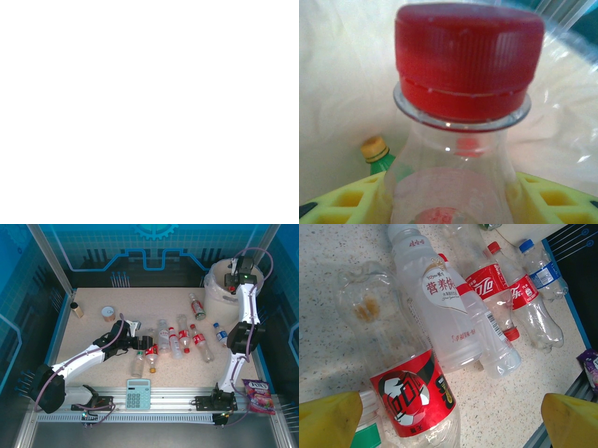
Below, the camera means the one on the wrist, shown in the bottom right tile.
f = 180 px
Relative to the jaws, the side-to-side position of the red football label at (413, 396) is 3 cm to the left.
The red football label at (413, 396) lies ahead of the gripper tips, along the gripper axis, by 5 cm.
